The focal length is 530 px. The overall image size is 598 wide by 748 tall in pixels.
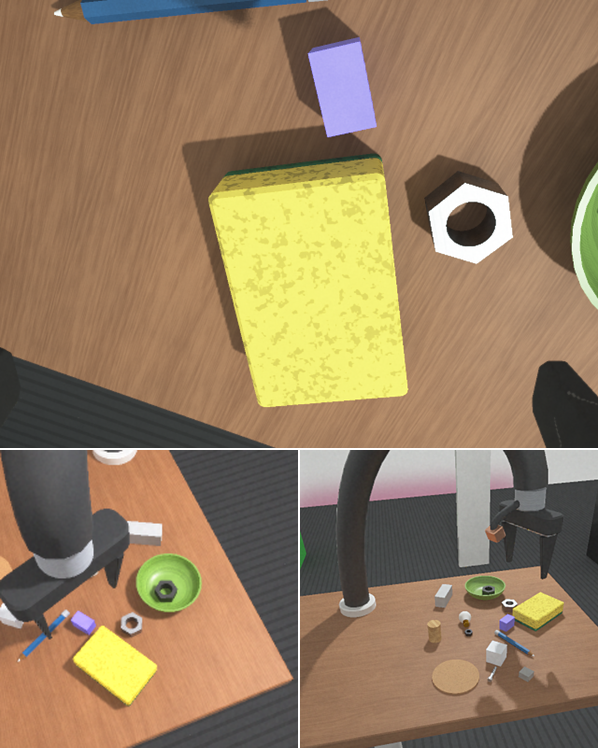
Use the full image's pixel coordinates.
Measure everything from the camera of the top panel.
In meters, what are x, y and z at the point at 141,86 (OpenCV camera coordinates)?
(-0.065, -0.057, 0.227)

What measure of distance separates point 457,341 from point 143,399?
6.66 inches

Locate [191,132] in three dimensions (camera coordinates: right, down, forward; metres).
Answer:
(-0.046, -0.039, 0.232)

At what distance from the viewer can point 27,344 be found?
28.6 centimetres

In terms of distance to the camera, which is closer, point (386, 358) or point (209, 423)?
point (386, 358)

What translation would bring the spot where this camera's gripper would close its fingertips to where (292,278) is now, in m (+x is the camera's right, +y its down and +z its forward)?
(0.002, -0.008, 0.116)

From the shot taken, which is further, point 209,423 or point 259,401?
point 209,423

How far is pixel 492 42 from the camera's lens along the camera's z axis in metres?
0.20

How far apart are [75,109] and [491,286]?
201 millimetres

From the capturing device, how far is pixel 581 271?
20.8cm

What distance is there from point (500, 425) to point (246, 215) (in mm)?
182

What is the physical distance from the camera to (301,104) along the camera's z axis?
22.3cm

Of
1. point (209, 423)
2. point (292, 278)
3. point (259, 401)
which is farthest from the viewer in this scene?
point (209, 423)

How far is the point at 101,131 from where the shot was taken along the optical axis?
236 mm

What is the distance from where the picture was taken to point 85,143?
239mm

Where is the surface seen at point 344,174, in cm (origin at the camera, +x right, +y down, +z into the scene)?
(1.8, -1.9, 20.6)

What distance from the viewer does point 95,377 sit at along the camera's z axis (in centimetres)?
29.1

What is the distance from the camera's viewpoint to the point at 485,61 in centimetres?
20.8

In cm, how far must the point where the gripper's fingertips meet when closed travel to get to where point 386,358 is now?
13.7

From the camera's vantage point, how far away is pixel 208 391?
0.942ft

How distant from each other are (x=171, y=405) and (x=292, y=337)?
0.335 ft

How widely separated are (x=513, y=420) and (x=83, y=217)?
0.24 m

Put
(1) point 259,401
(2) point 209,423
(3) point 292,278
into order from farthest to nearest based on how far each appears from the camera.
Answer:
(2) point 209,423, (1) point 259,401, (3) point 292,278

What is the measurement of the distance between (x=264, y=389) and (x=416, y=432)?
9.7cm

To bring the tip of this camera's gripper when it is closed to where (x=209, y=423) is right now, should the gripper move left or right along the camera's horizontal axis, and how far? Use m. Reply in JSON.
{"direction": "left", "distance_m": 0.044}

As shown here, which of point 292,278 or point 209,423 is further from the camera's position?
point 209,423
